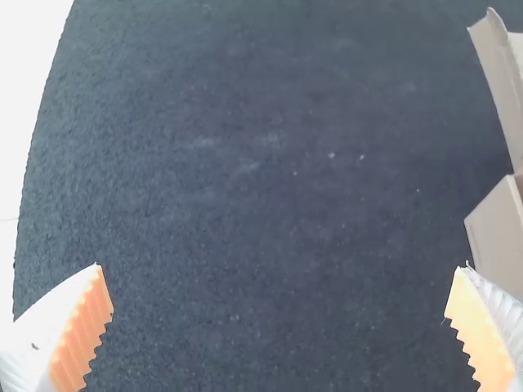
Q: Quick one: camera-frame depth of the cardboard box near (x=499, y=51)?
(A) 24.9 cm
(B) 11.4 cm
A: A
